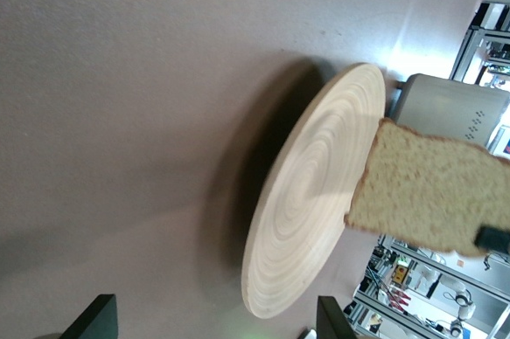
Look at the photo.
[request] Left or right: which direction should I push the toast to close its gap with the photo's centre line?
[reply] left
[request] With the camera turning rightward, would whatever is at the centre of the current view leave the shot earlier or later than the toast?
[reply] earlier
